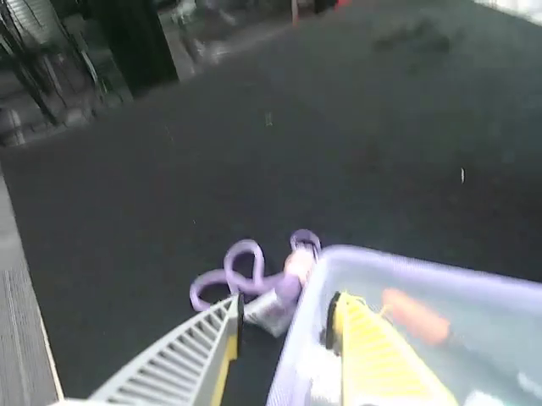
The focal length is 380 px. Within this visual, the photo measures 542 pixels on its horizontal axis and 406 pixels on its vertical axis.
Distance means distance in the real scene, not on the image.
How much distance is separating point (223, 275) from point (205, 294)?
2.0 cm

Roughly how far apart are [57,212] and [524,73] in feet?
1.536

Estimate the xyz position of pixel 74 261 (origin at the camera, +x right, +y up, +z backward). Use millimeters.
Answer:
(-162, -53, -334)

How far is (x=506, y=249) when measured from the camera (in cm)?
28.8

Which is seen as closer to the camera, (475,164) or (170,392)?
(170,392)

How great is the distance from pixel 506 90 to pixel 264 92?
23.2 cm

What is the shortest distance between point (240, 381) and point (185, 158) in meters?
0.209

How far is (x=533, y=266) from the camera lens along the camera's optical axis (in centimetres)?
27.9

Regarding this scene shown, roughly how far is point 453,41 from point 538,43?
0.272ft

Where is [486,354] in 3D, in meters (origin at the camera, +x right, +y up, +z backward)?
(0.146, -0.101, -0.251)

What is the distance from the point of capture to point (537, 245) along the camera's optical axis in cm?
28.5

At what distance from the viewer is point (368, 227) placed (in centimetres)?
31.3

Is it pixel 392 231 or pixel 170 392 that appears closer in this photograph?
pixel 170 392

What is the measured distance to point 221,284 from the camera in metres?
0.306

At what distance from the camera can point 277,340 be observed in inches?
10.90

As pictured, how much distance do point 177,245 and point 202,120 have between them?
14.3cm

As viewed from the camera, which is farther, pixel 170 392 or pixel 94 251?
pixel 94 251

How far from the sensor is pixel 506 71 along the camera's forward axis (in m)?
0.376

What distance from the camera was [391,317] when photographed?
10.64 inches

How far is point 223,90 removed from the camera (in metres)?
0.418

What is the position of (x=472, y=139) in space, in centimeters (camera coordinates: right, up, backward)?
(18.5, 5.4, -34.0)
